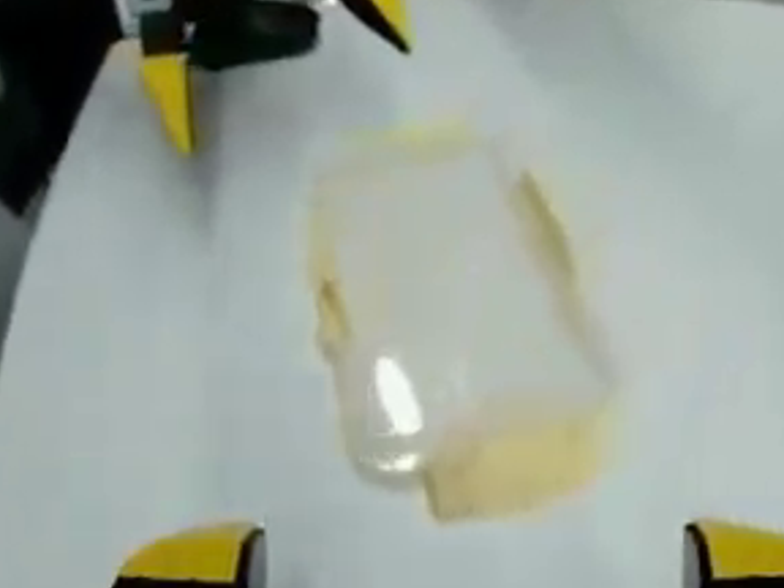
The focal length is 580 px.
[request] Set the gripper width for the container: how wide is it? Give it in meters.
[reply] 0.116 metres.
